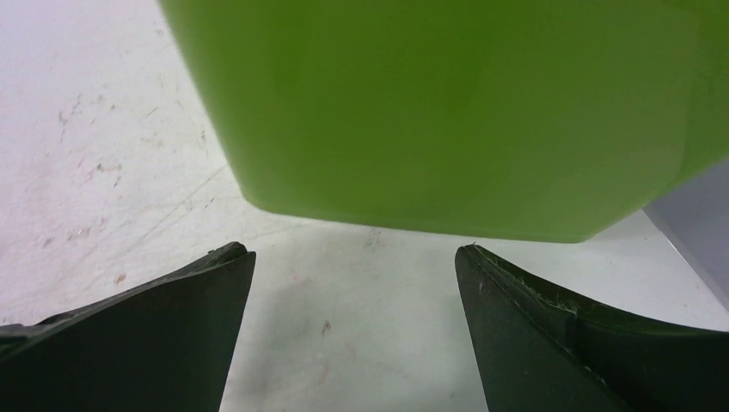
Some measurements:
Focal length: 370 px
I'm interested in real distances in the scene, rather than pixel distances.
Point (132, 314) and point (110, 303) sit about 1.3 centimeters from each other.
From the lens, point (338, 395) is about 17.1 centimeters away.
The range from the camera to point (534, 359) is 8.6 centimeters.
